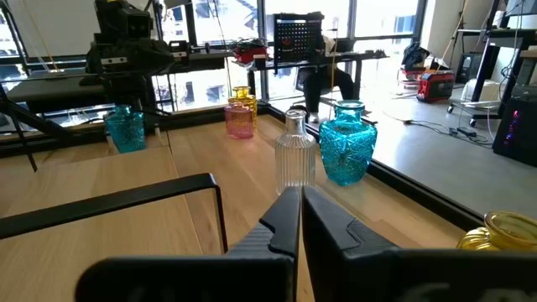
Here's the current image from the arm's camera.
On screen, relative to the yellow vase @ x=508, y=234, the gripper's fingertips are higher.
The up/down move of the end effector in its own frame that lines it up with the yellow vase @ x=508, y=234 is 60 millimetres down.
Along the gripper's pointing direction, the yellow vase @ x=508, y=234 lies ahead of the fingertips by 56 millimetres.
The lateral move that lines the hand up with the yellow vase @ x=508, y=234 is 147 millimetres right.
